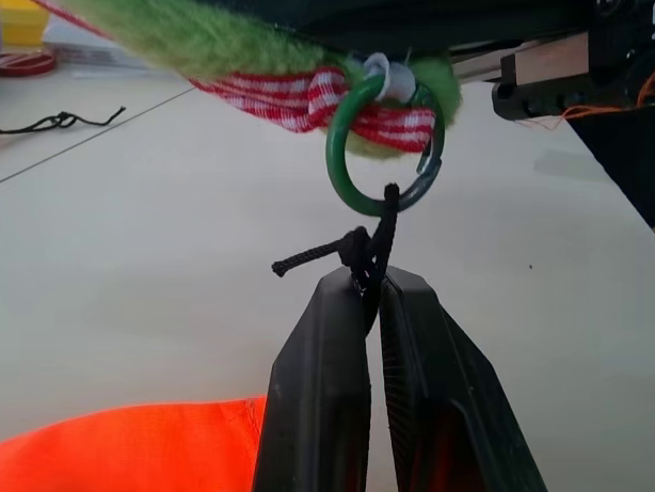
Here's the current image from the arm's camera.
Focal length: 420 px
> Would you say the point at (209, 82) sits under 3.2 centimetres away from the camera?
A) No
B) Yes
A) No
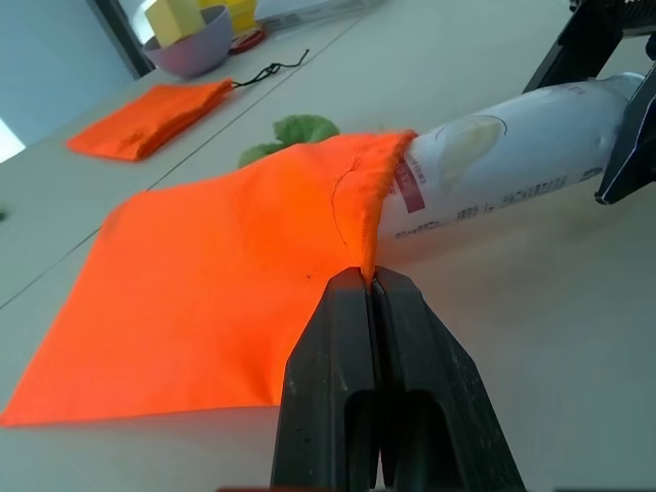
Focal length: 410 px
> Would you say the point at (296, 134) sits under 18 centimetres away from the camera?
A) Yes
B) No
B) No
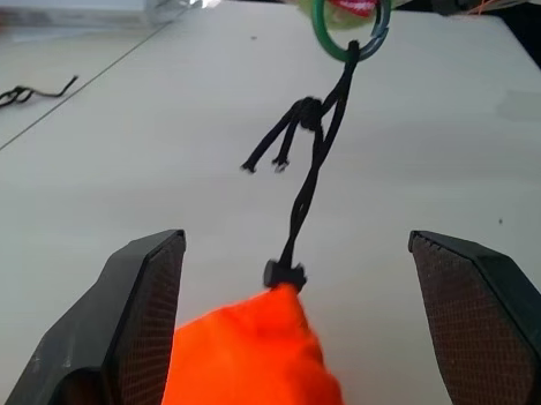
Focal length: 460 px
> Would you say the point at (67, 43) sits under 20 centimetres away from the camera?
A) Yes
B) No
B) No
